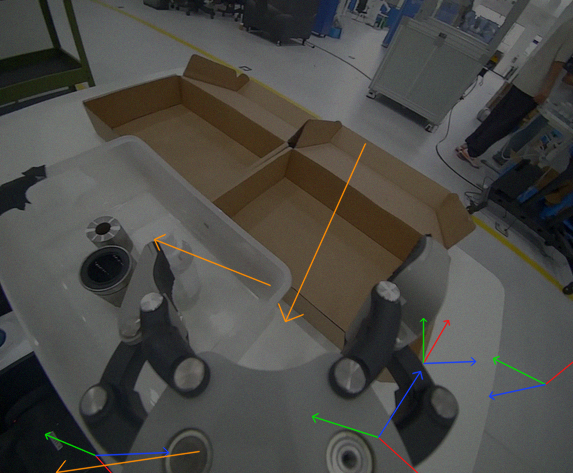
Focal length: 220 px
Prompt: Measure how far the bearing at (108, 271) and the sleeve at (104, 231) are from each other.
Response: 5.8 cm.

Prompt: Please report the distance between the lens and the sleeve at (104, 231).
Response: 26.6 cm.

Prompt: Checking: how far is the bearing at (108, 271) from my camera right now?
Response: 24.2 cm.

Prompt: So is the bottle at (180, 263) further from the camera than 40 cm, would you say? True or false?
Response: False.

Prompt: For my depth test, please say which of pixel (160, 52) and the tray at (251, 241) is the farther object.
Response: Pixel (160, 52).

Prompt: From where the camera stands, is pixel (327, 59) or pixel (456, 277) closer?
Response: Pixel (456, 277).

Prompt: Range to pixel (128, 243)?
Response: 29.0 cm.

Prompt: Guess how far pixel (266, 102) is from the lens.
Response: 60.8 cm.

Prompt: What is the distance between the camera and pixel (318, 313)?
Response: 25.9 cm.

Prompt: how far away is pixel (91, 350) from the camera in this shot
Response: 22.7 cm.

